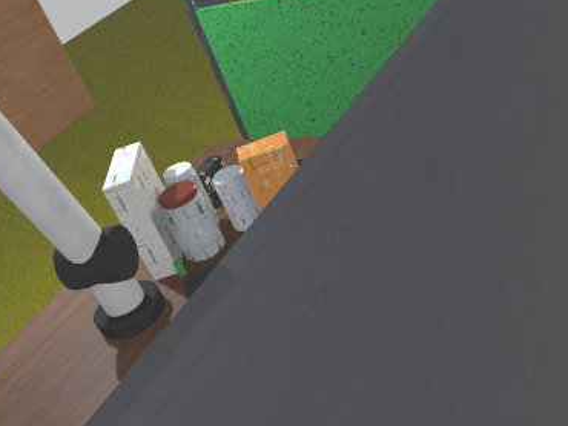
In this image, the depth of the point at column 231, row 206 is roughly 1.38 m.
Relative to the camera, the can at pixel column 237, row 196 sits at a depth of 1.37 m.
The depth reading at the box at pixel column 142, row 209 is 1.30 m.
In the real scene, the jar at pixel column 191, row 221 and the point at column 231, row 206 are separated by 0.09 m, point to point.
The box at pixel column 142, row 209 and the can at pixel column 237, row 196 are 0.18 m apart.
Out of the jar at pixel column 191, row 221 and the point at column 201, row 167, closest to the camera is the jar at pixel column 191, row 221.
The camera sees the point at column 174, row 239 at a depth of 1.41 m.
